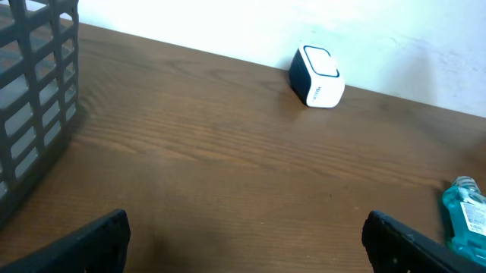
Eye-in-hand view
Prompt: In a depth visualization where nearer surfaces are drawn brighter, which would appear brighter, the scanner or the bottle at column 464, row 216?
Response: the bottle

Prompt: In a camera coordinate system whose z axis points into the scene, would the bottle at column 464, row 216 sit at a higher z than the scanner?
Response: no

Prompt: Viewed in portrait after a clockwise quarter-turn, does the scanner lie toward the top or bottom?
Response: bottom

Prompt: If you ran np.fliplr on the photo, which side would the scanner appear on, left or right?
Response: left

